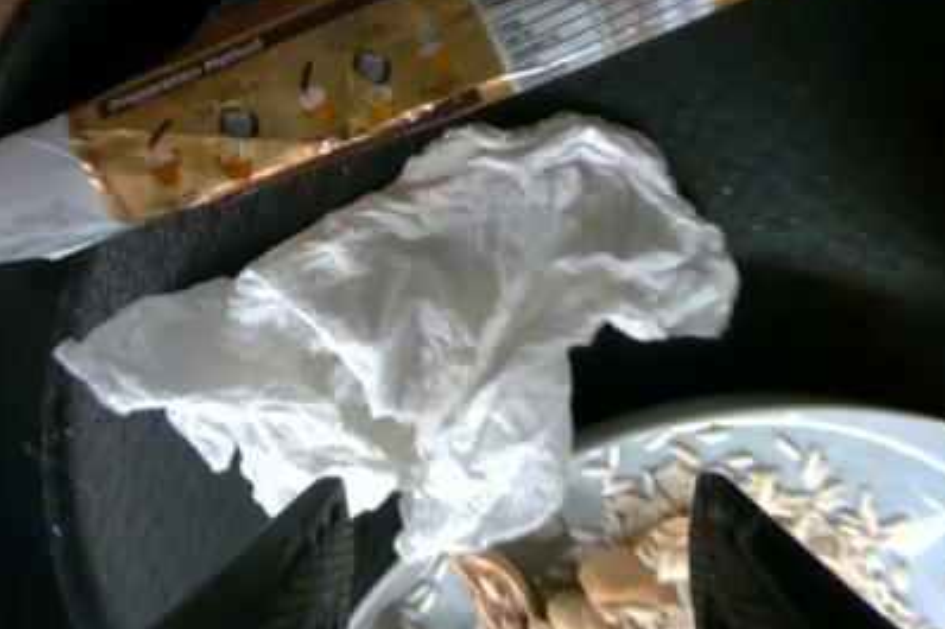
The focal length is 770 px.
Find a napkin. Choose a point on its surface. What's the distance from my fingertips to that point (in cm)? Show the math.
Where the fingertips would meet: pixel (520, 517), depth ≈ 9.5 cm
Napkin: pixel (359, 364), depth ≈ 12.4 cm
Ahead = object depth − fingertip depth = 12.4 − 9.5 = 2.9 cm
Right of the fingertips ≈ -2.6 cm
Down from the fingertips ≈ -1.4 cm
Distance = √(ahead² + right² + down²) = √(2.9² + (-2.6)² + (-1.4)²) = 4.1 cm
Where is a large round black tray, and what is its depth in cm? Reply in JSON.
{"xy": [839, 107], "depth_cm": 14.1}
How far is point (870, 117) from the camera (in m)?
0.14
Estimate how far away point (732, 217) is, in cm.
14.7
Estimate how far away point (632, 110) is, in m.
0.14
